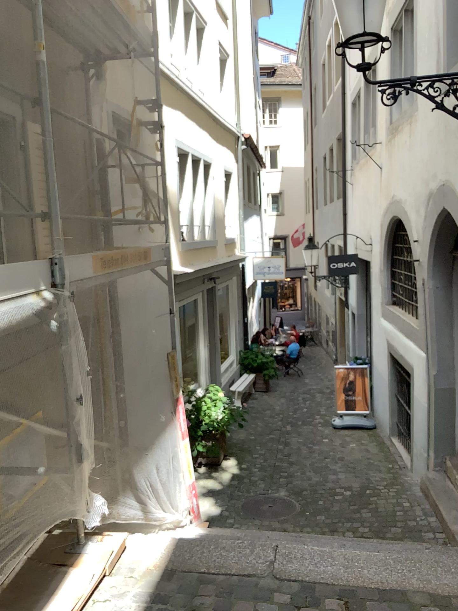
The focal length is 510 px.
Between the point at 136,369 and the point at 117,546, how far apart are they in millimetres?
1290

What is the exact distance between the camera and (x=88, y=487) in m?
2.86

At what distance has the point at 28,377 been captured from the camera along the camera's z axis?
7.60 feet

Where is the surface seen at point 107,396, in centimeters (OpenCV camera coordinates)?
(-82, 62, 341)

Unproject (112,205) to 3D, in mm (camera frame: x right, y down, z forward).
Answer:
(-807, -674, 3479)

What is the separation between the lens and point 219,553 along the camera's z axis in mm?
2879

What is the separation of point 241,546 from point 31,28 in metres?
2.96

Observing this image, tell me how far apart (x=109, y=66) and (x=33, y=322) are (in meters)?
2.04

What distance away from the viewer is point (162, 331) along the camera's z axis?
425 cm

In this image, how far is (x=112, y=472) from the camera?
351cm

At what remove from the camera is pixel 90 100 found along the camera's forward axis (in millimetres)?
3152

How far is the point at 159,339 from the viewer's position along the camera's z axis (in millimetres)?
4191

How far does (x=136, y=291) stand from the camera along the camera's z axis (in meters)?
3.91

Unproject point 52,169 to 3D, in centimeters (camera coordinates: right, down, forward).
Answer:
(-91, -69, 261)

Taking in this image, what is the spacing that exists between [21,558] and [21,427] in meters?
0.53

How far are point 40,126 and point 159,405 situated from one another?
7.77 ft

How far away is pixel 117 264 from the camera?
3564 millimetres

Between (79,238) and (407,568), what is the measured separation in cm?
254
